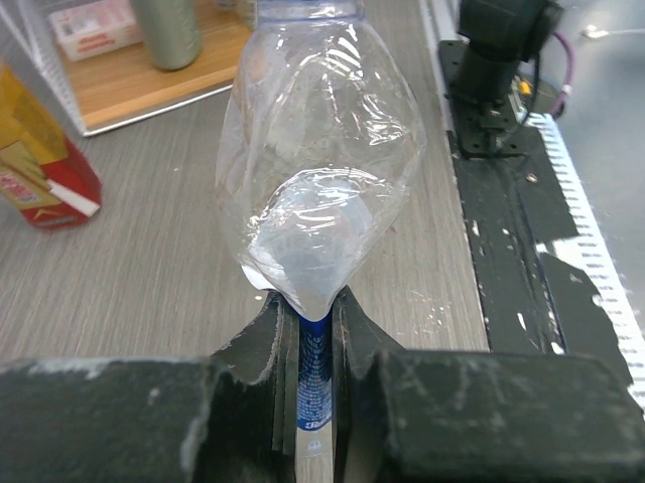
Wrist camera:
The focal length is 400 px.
Next: point (153, 63) or point (281, 272), which is closer to the camera?
point (281, 272)

Can you tell how far point (375, 111) is from the camera?
10.2 centimetres

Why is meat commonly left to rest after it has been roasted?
Resting allows the juices to redistribute, so that the meat remains moist when it is cut.

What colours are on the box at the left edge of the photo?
Red and yellow

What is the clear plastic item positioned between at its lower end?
Its lower end is between the two dark gripper fingers.

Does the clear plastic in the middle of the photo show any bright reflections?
Yes, the clear plastic shows several bright, shiny highlights.

What's the range from the camera to the bottle seen at (324, 170)?
9.9 centimetres

